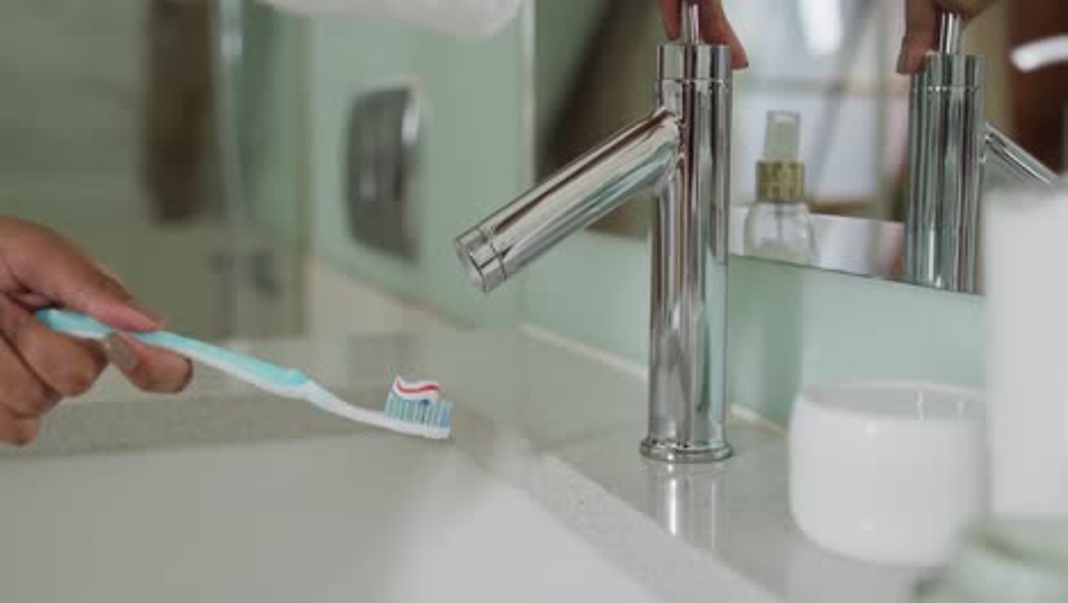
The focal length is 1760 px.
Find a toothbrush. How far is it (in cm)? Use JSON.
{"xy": [284, 382], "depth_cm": 73.9}
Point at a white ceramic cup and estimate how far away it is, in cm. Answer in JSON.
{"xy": [886, 469], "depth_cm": 63.3}
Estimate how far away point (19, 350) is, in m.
0.763
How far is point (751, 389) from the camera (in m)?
0.875
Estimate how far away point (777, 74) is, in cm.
84.7
